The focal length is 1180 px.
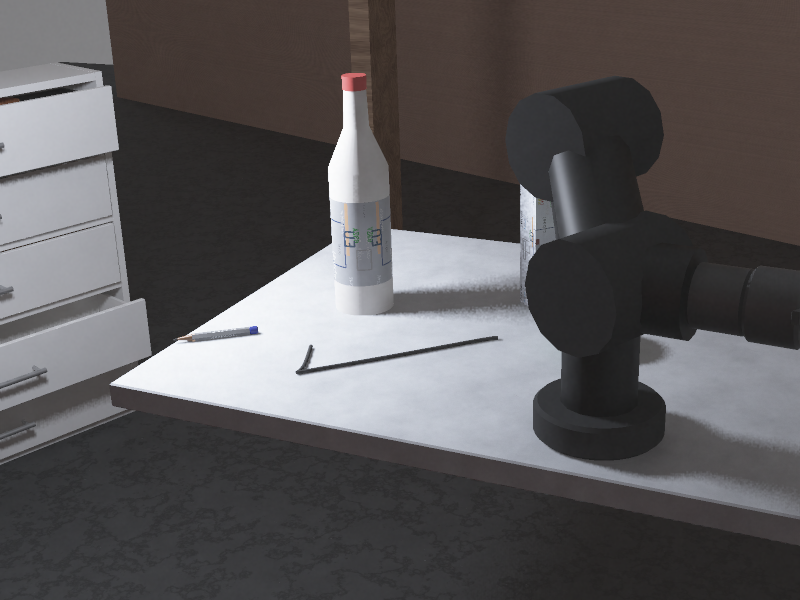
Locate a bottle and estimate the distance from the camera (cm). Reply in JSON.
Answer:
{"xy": [360, 210], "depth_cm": 146.1}

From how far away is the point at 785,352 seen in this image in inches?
53.63

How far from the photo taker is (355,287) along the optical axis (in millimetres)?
1499

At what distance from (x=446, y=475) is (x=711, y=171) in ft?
5.925

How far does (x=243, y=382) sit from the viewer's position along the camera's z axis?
133.5cm

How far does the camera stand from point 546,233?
4.832 feet

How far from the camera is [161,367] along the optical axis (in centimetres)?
138.2

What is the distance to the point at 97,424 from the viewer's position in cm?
262.7

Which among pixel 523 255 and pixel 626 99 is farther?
pixel 523 255

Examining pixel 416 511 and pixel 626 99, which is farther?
pixel 416 511

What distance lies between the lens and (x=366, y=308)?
59.39 inches

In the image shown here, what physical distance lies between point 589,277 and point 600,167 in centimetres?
13.5

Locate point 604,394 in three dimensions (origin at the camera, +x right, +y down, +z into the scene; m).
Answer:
(0.198, 0.091, 1.142)

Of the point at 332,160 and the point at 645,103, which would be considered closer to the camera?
the point at 645,103

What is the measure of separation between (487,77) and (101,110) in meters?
2.178

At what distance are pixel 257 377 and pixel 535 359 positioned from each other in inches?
12.63

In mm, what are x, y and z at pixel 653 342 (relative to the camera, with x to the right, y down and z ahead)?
(301, 50, 1401)

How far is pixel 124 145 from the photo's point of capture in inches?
201.42
